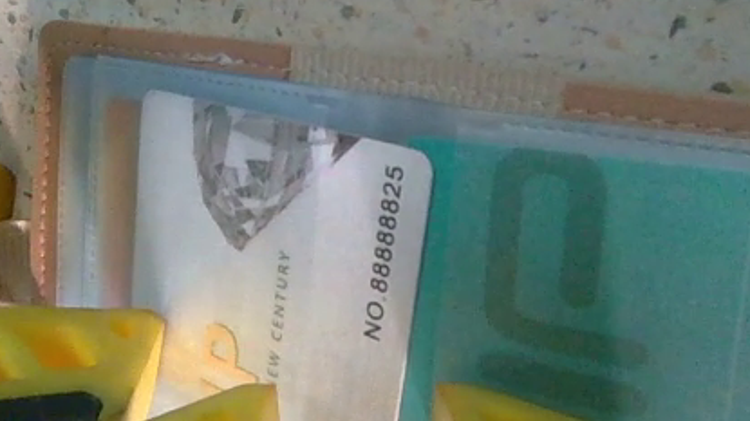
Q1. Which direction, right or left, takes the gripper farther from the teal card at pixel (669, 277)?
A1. Left

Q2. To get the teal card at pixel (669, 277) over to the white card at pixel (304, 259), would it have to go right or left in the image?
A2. Left

